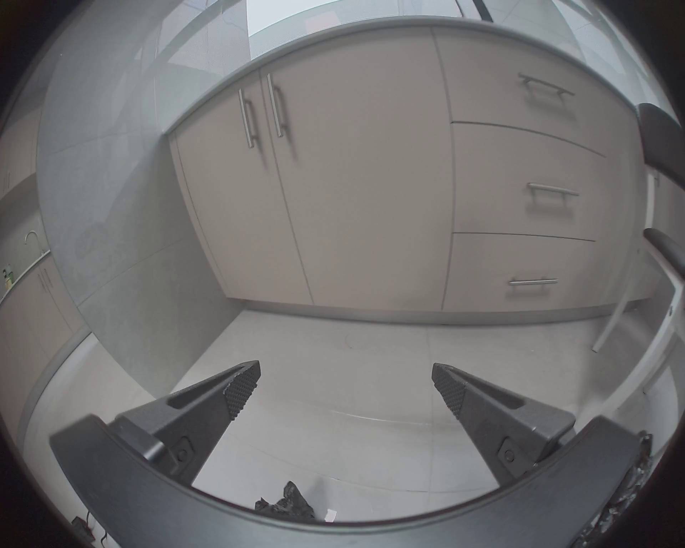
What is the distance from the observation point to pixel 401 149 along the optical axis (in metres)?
0.301

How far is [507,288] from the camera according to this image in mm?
378

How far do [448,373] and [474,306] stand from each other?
1.546 feet

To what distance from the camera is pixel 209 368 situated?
1.694 feet

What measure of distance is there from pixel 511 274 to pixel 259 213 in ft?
2.187

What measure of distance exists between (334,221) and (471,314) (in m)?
0.508

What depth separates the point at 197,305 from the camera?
0.570 meters

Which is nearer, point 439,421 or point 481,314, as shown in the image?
point 439,421

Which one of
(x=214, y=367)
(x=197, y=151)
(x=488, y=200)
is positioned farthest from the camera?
(x=214, y=367)

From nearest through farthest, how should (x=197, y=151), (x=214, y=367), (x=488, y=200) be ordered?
(x=488, y=200), (x=197, y=151), (x=214, y=367)

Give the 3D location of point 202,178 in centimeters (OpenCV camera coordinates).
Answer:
(-42.1, -29.0, 43.2)

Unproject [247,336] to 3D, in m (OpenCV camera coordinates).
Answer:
(-0.370, 0.240, 0.646)

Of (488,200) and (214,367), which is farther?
(214,367)

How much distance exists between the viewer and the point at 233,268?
0.589 meters

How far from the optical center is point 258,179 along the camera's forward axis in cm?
40.2

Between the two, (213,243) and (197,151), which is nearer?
(197,151)

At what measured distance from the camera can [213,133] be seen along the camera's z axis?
1.161ft

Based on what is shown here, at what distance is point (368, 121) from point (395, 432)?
64.1cm

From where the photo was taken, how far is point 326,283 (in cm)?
51.9

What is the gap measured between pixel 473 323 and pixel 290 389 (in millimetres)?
606

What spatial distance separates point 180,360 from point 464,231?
36.73 inches

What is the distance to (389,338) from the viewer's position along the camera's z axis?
55.9 centimetres

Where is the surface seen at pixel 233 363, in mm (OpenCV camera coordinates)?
(-384, 312, 549)
